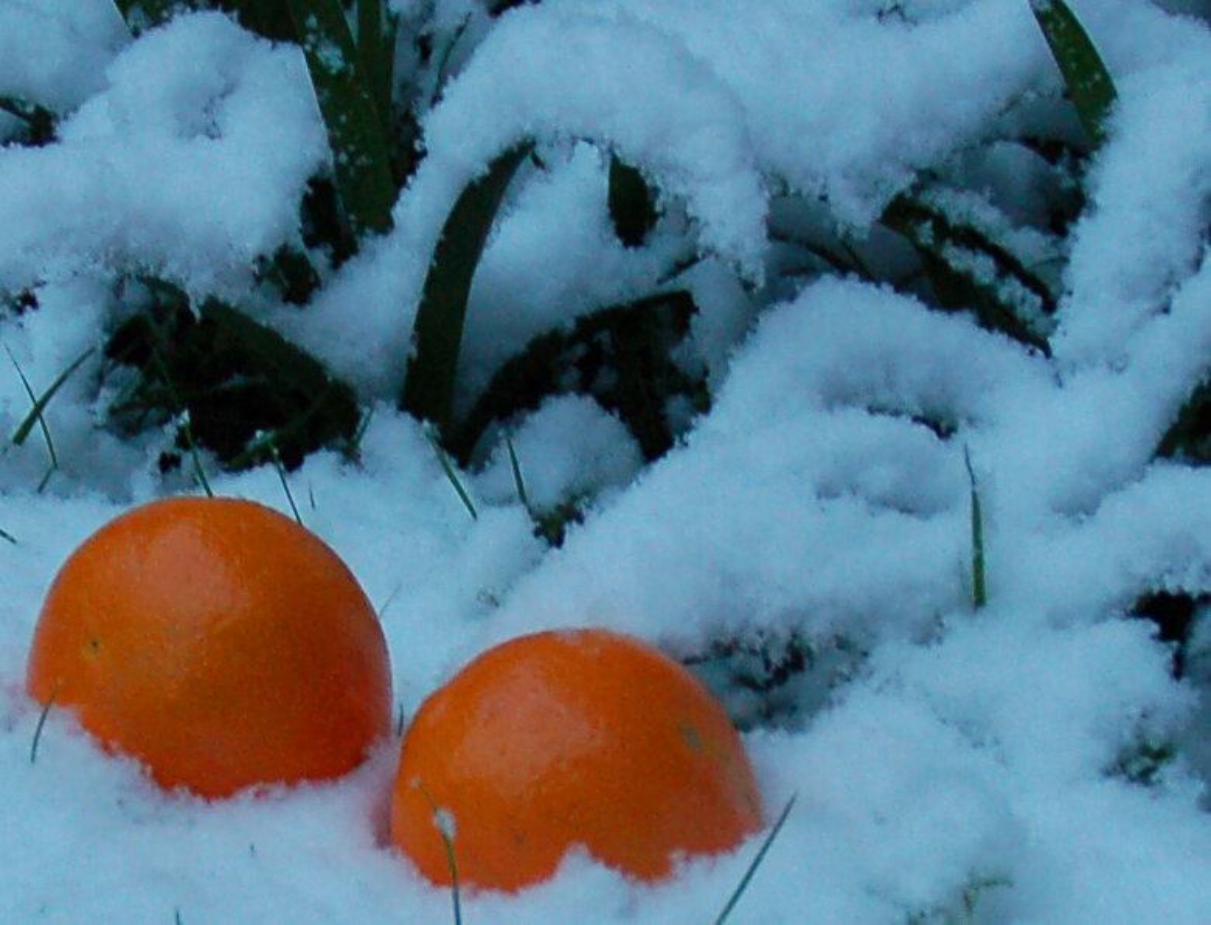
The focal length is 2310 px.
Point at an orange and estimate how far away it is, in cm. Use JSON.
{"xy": [569, 765], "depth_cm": 44.9}
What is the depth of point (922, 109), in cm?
60.9
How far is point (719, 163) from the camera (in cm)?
56.3
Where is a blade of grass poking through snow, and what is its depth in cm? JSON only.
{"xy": [452, 292], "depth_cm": 63.0}
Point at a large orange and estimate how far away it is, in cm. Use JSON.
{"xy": [216, 647], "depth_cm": 48.2}
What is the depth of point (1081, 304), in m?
0.585
